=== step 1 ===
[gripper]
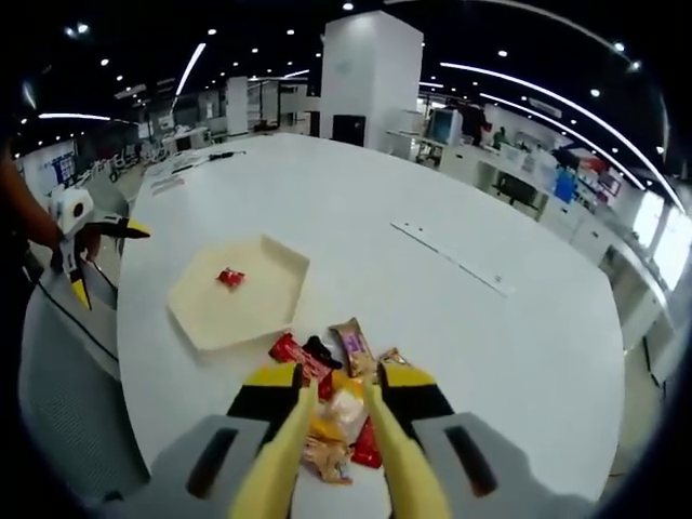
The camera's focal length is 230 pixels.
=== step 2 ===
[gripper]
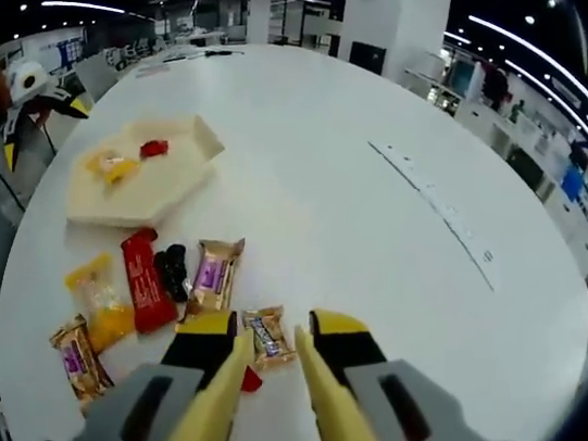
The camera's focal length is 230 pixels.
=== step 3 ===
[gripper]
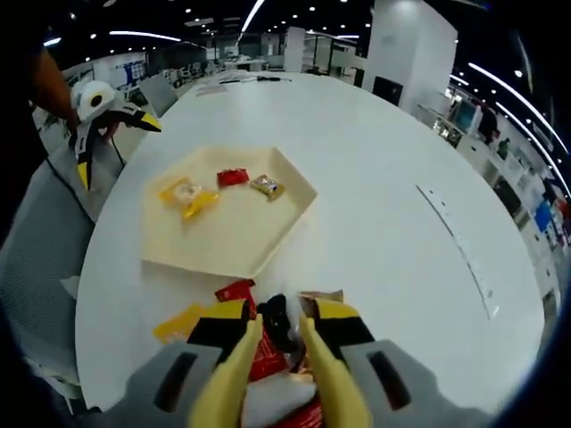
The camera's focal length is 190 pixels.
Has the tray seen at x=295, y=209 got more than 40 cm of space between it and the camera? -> no
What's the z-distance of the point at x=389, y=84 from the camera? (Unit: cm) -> 174.0 cm
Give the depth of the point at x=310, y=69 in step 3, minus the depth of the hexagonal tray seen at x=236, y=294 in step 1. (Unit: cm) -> 442.4 cm
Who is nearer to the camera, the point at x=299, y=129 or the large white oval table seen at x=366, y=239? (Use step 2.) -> the large white oval table seen at x=366, y=239
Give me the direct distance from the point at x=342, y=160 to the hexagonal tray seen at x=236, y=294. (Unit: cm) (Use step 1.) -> 79.3 cm
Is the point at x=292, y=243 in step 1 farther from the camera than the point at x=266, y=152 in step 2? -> yes
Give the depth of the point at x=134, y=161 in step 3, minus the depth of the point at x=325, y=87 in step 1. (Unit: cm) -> -229.3 cm
